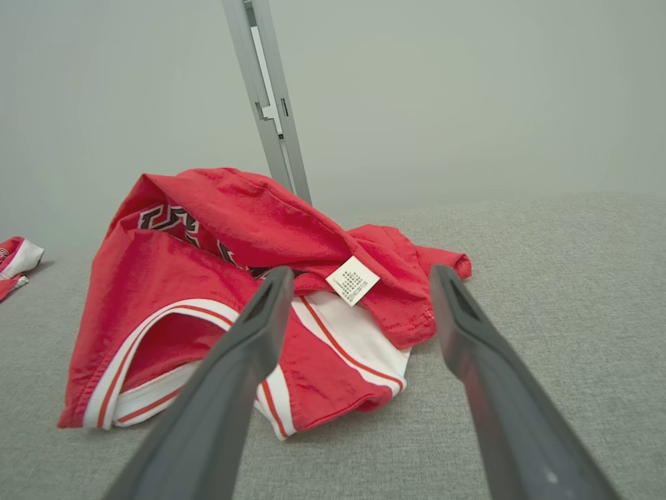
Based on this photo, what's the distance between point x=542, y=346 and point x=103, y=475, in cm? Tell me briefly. 29.4cm or so.
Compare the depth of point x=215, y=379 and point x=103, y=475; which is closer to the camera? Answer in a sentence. Point x=215, y=379 is the nearer one.
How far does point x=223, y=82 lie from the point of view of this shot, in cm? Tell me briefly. 69.0cm or so.
